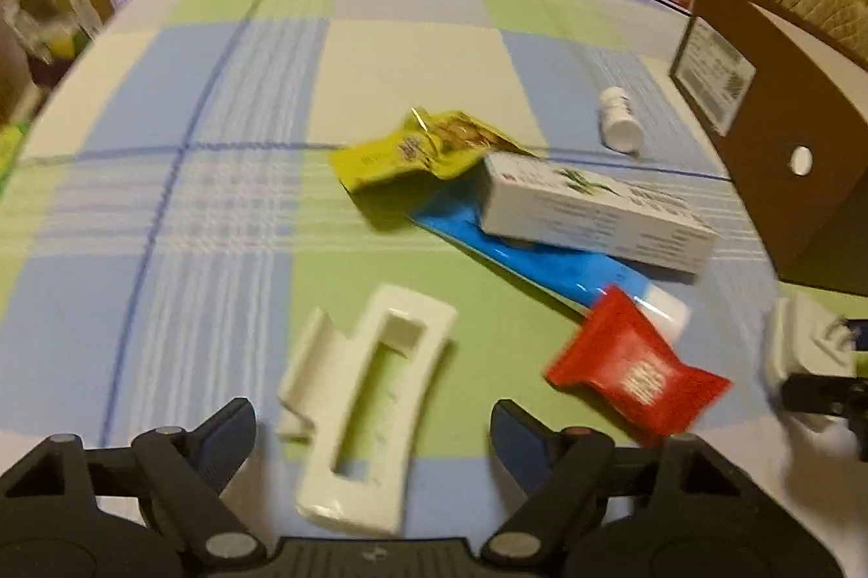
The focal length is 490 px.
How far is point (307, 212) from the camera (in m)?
0.236
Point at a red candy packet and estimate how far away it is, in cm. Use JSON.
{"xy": [616, 355], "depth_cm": 17.2}
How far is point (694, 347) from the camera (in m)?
0.202
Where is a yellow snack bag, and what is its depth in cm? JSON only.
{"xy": [447, 144], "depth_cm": 23.7}
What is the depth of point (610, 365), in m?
0.171
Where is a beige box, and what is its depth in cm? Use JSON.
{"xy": [534, 199], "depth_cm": 19.9}
